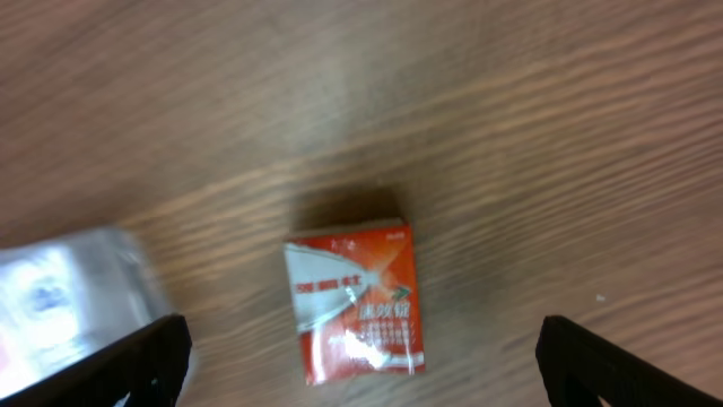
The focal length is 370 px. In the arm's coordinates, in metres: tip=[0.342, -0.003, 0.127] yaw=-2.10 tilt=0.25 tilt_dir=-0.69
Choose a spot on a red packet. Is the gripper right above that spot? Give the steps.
Red packet: pixel (350, 263)
Going straight down, the gripper lands at: (351, 231)
Error right in the picture ≈ -0.001 m
Error up in the picture ≈ -0.018 m
Picture right, in the arm's axes = (cos(yaw), sin(yaw)) = (cos(-2.10), sin(-2.10)) = (-0.505, -0.863)
Picture up, in the arm's axes = (-sin(yaw), cos(yaw)) = (0.863, -0.505)
Move = error right · picture right + error up · picture up = -0.001 · (-0.505, -0.863) + (-0.018) · (0.863, -0.505) = (-0.015, 0.010) m
Goal = tip + move = (0.342, -0.003) + (-0.015, 0.010) = (0.327, 0.007) m
Distance to move = √((-0.015)² + 0.010²) = 0.018 m
Lined up (within 0.02 m)? 0.018 < 0.02, so yes
